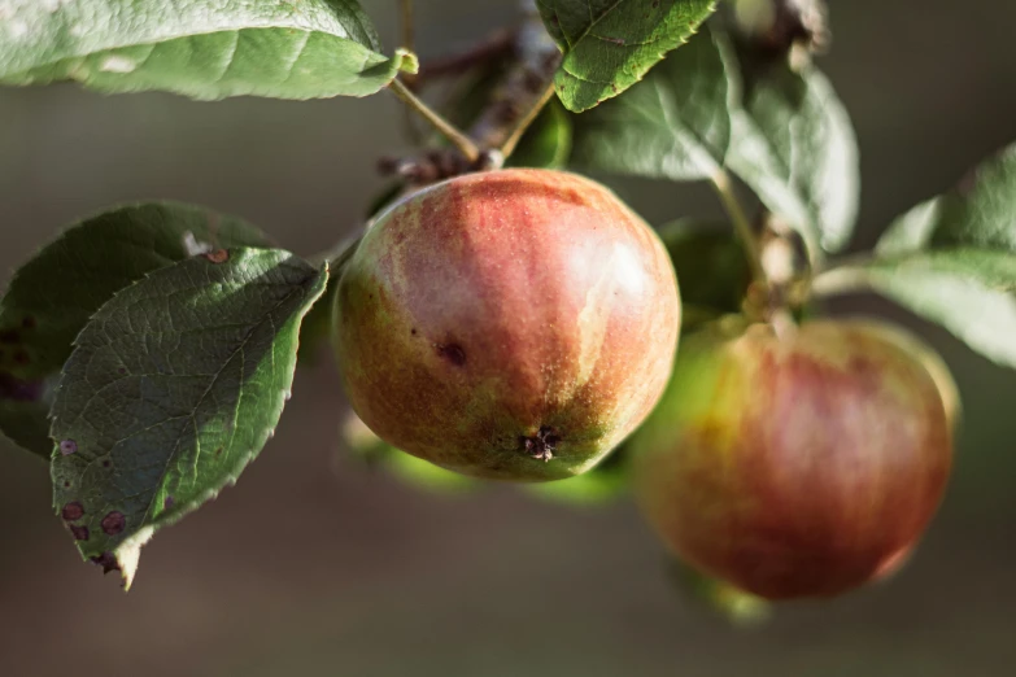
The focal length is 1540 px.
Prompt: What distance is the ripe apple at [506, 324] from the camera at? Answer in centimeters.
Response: Estimated at 29.0 centimeters.

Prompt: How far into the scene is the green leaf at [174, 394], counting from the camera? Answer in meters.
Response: Close to 0.287 meters.

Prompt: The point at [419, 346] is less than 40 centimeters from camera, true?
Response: yep

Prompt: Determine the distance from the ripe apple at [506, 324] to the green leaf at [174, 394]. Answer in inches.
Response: roughly 2.5 inches

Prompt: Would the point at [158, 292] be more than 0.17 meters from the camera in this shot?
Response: yep

